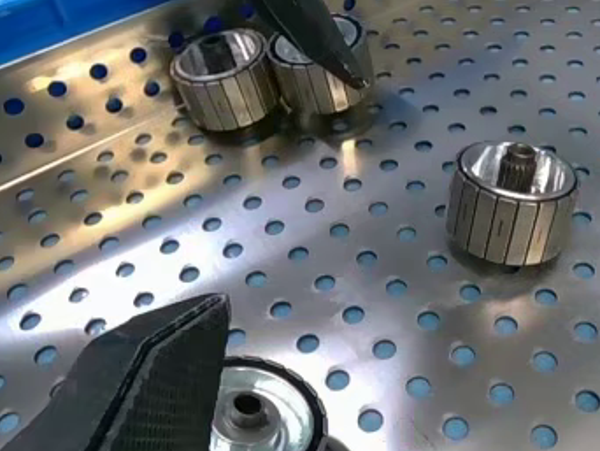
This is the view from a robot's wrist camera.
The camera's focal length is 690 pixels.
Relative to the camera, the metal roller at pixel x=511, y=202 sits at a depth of seven inches.
